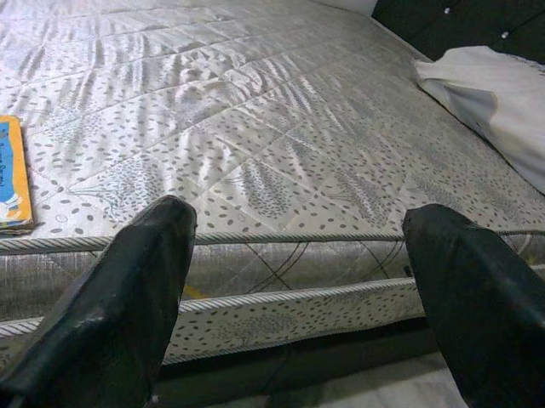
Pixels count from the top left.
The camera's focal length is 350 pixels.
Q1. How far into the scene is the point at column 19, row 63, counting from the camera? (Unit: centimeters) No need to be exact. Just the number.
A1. 49

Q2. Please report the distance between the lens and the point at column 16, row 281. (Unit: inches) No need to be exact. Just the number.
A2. 11

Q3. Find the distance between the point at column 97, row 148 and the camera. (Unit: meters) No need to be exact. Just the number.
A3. 0.40

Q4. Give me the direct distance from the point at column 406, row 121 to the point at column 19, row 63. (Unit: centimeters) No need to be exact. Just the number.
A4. 71

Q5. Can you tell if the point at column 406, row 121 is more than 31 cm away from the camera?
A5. yes

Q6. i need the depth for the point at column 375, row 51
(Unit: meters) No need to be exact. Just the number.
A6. 1.20

